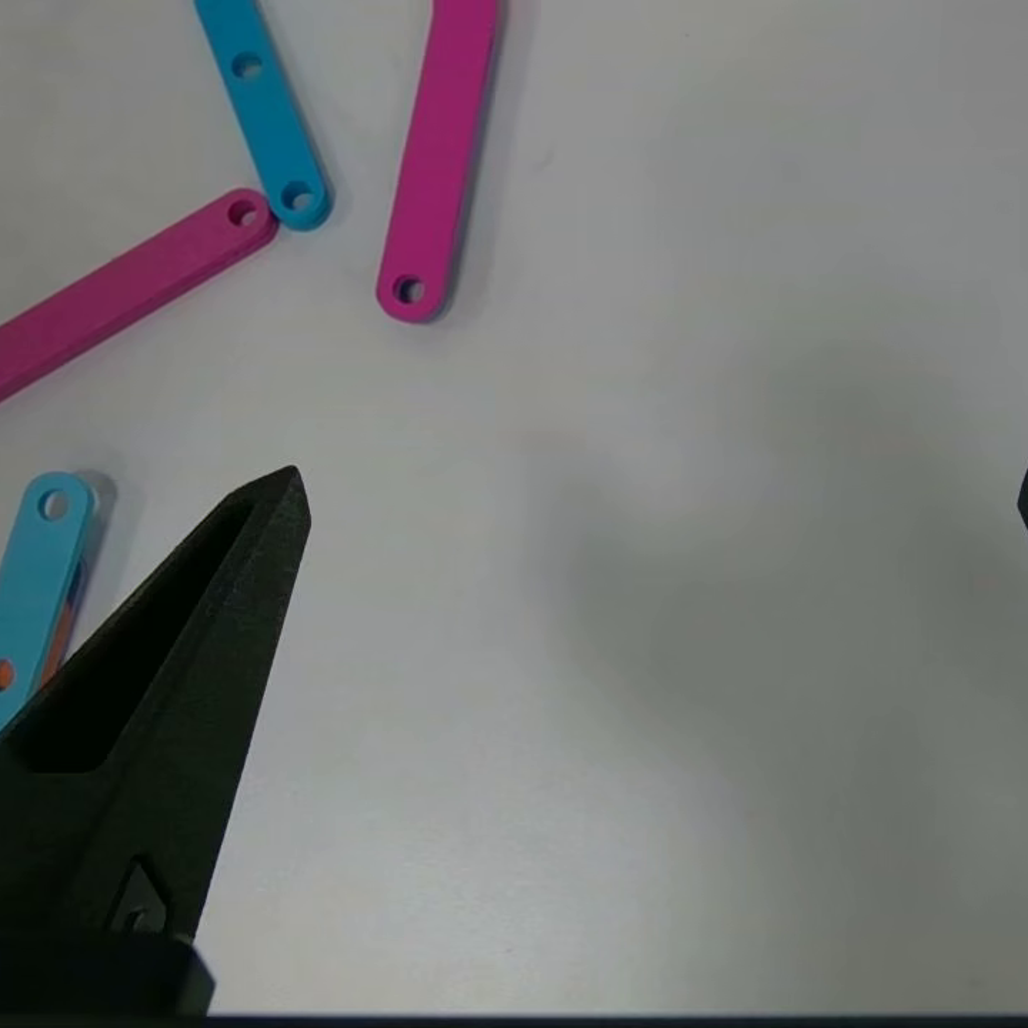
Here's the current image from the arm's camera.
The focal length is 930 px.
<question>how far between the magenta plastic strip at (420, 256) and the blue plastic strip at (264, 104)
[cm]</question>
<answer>7.8</answer>
